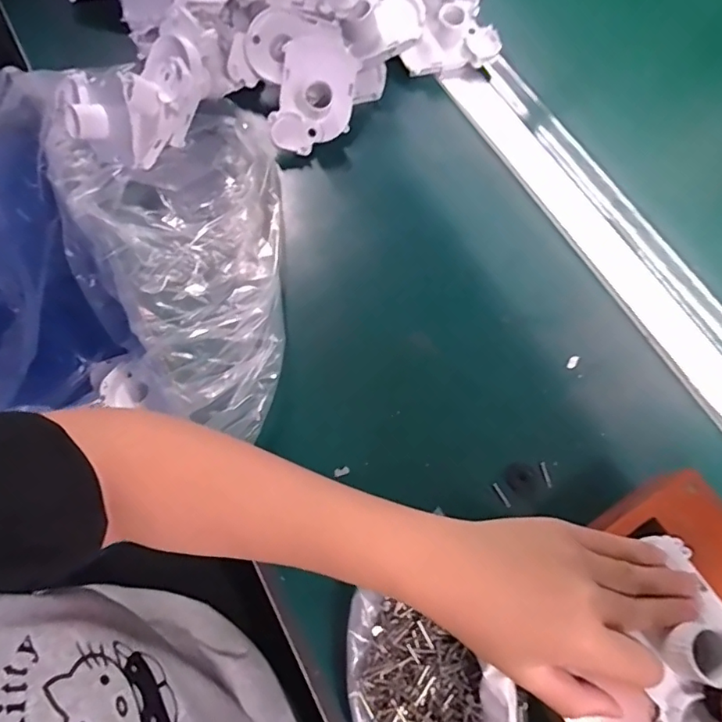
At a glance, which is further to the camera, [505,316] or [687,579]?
[505,316]

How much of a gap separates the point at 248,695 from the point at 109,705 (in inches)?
8.27

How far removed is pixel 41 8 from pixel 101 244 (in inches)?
12.19

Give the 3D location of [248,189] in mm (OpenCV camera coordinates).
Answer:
(-96, -146, 439)

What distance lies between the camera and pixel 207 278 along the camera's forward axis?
16.72 inches

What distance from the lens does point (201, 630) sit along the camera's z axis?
1.387 ft

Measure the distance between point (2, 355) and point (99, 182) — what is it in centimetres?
41.0

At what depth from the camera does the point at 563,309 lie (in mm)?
424

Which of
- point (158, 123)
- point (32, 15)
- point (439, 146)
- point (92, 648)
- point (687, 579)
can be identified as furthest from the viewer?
point (32, 15)

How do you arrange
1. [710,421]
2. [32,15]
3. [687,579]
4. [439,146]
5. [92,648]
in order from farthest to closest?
[32,15] → [439,146] → [710,421] → [687,579] → [92,648]

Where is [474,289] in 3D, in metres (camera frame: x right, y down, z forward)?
(0.095, -0.060, 0.431)

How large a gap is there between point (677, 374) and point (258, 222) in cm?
36.0

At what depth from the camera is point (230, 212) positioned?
42.7 cm

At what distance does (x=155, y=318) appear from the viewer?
411mm

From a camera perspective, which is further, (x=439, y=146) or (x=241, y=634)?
(x=439, y=146)

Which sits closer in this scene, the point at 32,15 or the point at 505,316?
the point at 505,316

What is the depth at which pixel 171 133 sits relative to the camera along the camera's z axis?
437 mm

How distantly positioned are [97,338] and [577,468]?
66.8 centimetres

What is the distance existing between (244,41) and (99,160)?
16.6cm

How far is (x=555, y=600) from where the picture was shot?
240mm

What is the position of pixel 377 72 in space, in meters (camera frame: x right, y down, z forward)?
(0.015, -0.270, 0.480)

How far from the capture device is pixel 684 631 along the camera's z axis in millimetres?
267

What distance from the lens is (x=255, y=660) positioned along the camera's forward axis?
1.386 ft
